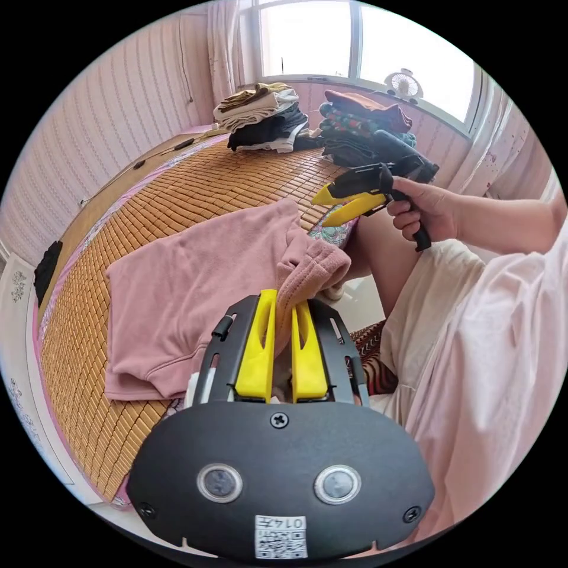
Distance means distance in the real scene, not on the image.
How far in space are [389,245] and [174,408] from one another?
583 mm

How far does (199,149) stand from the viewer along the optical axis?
0.78m

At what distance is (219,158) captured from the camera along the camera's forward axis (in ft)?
2.16

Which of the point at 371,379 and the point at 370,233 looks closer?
the point at 371,379

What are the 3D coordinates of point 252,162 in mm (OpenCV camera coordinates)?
(-145, -562, 602)

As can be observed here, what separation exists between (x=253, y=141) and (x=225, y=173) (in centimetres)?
25.2

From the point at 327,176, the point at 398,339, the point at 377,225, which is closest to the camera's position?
the point at 398,339

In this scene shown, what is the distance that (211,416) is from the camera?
0.142 feet

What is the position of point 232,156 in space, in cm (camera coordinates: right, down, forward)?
(-26.6, -66.9, 65.3)

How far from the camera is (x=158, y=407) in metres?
0.23

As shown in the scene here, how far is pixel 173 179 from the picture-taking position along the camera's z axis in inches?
23.66

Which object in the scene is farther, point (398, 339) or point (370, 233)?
point (370, 233)

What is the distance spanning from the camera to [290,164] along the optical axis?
1.907 ft

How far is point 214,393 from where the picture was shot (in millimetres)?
56

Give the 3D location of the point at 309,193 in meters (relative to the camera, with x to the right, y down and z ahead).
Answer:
(0.078, -0.312, 0.484)

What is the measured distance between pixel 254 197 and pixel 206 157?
0.60 meters

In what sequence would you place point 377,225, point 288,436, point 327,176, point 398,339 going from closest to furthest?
point 288,436 → point 398,339 → point 377,225 → point 327,176

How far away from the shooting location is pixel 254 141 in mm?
607

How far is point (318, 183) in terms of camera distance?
51.0cm

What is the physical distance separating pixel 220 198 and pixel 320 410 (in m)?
0.60

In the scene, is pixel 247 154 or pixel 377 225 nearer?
pixel 377 225

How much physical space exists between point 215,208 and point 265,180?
0.21 m

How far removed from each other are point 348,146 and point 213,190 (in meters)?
0.55
